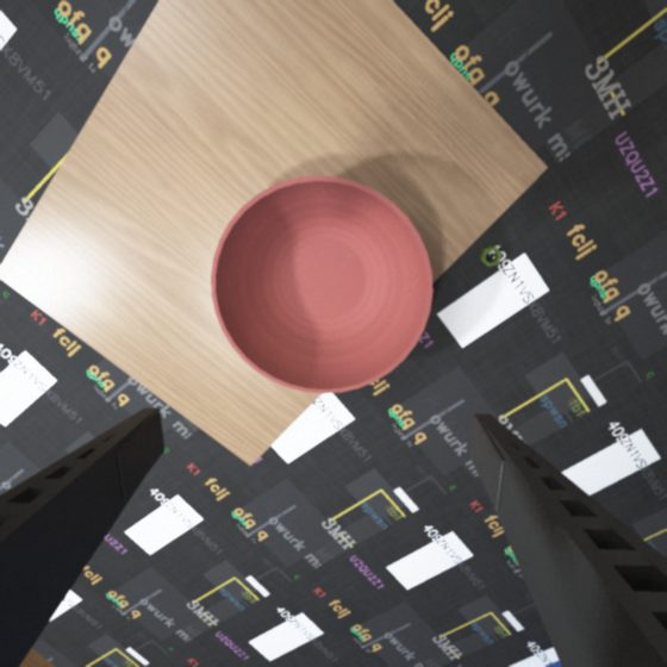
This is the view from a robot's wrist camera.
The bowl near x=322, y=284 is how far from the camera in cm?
The bowl near x=322, y=284 sits about 32.4 cm away.
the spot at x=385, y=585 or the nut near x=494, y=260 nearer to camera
The nut near x=494, y=260 is nearer the lens.
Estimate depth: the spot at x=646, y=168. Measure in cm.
It's roughly 29.0 cm from the lens.
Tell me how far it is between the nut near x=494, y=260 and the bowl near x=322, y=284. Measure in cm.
It's about 12.7 cm.
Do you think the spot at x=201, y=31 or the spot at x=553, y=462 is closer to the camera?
The nearer one is the spot at x=201, y=31.
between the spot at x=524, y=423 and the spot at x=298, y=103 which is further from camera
The spot at x=524, y=423, it's more distant.
